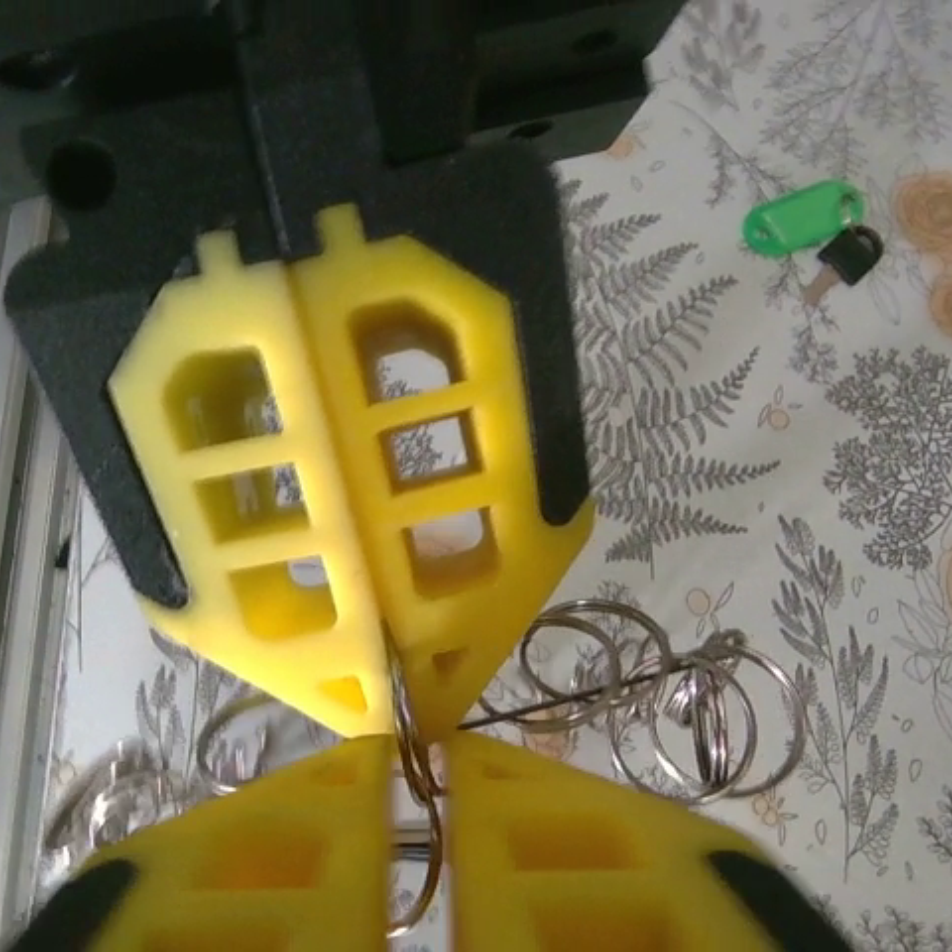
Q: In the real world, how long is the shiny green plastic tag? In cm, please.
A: 4.8
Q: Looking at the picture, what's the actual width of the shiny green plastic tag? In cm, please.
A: 2.3
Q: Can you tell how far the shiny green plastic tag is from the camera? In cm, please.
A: 29.1
